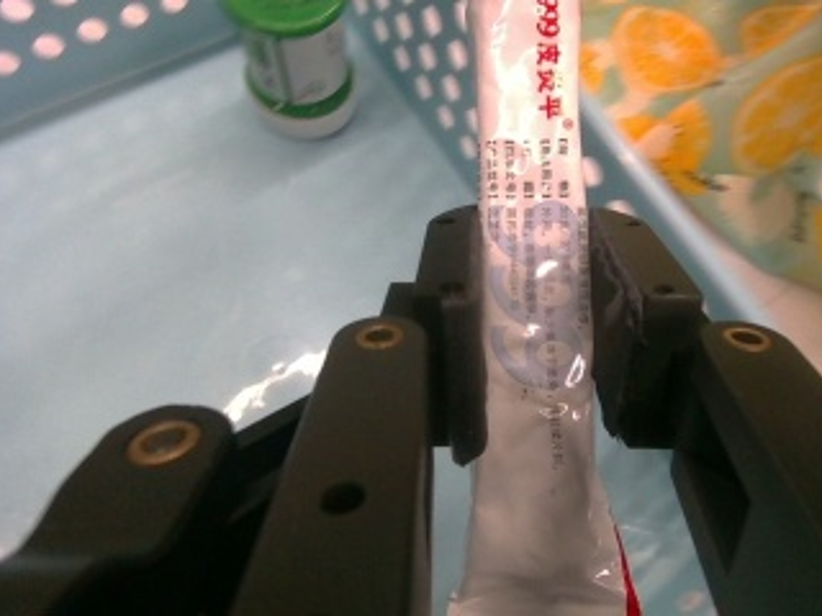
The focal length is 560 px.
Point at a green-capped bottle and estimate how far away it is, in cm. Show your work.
Location: (288, 60)
Edge pixels: (245, 69), (350, 69)
Size in pixels = 350 - 245 = 105 px
Real size ~ 3.5 cm
Distance from the camera = focal length * real size / size in pixels = 560 * 3.5 / 105 = 18.7 cm
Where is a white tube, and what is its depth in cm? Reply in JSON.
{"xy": [530, 116], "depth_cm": 9.3}
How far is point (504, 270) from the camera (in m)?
0.098
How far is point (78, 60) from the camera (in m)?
0.205
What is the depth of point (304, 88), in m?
0.195
